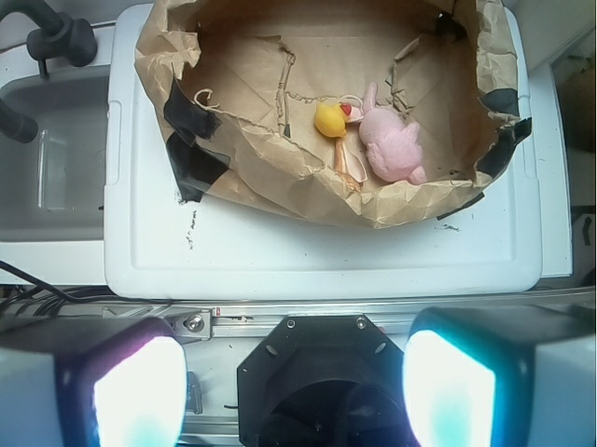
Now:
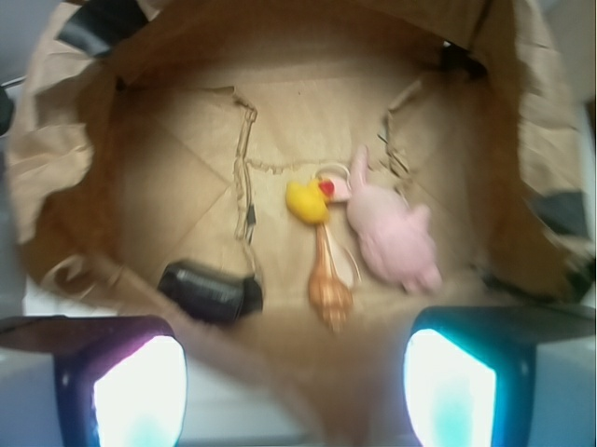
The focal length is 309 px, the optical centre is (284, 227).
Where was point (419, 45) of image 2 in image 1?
[419, 15]
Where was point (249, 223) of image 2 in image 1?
[285, 137]
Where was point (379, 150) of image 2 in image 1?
[385, 91]
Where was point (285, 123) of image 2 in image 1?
[316, 66]
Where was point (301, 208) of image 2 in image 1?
[326, 121]
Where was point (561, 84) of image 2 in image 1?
[502, 26]
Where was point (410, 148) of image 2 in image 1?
[409, 90]
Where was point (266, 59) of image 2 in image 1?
[304, 18]
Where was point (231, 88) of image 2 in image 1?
[279, 36]
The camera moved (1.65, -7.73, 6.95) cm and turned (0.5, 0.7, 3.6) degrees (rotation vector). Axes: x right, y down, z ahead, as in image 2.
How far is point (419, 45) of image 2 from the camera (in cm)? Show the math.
Match in image 1: (419, 15)
Lens distortion: too large to triangulate
Depth by eye ≈ 20.8 cm
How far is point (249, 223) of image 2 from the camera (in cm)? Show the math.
Match in image 1: (285, 137)
Lens distortion: small
With the camera's turn undone = (285, 137) rotated by (-0.5, -0.7, -3.6) degrees = (276, 140)
Parallax in y = 140 - 223 = -83 px
Pixels from centre = 140 - 227 = -87 px
Depth = (focal length × move down - pixels from centre × move ahead) / parallax = (309 × (-7.73) - (-87) × 6.95) / (-83) = (-2388.57 - (-604.65)) / (-83) = -1783.92 / (-83) = 21.5 cm
